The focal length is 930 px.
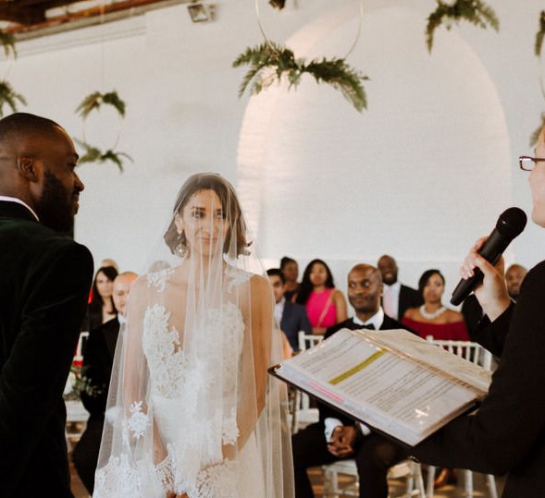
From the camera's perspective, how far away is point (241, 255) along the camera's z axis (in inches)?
136

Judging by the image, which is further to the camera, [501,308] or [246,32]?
[246,32]

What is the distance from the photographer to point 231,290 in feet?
10.8

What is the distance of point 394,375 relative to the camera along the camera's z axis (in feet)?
5.69

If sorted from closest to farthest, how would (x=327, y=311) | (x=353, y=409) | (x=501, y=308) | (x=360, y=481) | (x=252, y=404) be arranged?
(x=353, y=409) → (x=501, y=308) → (x=252, y=404) → (x=360, y=481) → (x=327, y=311)

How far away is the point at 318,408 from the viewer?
17.3 ft

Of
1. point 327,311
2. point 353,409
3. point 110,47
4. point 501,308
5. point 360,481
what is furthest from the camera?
point 110,47

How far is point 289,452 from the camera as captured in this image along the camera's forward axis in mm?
3413

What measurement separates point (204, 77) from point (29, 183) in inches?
316

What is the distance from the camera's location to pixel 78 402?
5.92 m

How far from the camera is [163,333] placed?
3.24 metres

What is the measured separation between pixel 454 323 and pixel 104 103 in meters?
4.96

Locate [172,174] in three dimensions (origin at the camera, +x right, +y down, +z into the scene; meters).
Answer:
(-1.10, -0.82, 10.24)

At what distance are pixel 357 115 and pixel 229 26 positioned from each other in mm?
1658

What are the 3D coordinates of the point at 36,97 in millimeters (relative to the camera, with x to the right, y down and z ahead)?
(-3131, -2013, 12372)

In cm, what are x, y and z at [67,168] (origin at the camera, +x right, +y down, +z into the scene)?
(-49, -19, 220)

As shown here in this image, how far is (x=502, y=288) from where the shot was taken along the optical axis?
201 cm

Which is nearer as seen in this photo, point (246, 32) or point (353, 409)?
point (353, 409)

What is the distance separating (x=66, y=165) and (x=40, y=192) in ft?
0.30

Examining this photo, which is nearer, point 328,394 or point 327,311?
point 328,394

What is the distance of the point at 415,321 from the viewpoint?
746 cm

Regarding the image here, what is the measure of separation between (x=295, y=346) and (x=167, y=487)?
5393 mm

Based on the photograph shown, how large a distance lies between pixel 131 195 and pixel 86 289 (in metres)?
9.25
